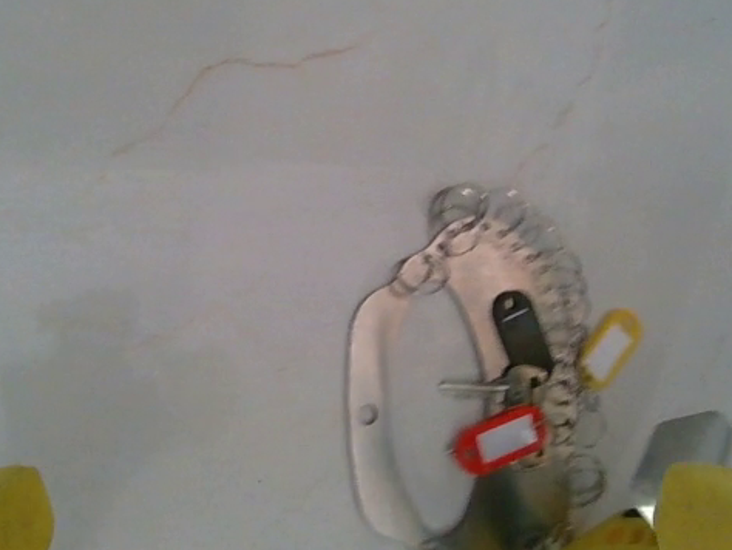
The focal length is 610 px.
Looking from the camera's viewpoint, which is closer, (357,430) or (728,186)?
(357,430)

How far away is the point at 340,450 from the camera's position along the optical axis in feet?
0.855

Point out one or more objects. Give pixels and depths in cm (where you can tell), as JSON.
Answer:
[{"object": "yellow tag", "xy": [607, 345], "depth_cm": 32.4}, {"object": "keyring", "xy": [380, 427]}, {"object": "black-headed key", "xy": [515, 334], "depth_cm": 29.5}]

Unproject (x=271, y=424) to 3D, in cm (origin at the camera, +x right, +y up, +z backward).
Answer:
(-3.9, -6.1, -24.9)

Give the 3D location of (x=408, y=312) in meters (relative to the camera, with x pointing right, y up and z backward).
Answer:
(0.019, -0.017, -0.278)

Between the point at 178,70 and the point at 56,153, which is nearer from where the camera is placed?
the point at 56,153

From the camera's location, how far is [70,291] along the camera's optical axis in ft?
0.723

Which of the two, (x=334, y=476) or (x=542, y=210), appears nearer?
(x=334, y=476)

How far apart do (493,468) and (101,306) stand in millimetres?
188

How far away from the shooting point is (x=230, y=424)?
0.242 m

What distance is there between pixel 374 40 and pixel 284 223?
0.317 ft

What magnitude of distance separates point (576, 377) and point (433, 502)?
0.326ft

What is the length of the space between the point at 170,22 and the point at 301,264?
0.112 m

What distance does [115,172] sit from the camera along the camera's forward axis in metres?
0.229

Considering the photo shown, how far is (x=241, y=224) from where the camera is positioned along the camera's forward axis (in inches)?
9.78

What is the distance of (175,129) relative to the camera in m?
0.239

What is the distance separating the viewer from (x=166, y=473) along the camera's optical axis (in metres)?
0.231

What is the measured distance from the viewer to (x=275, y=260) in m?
0.254
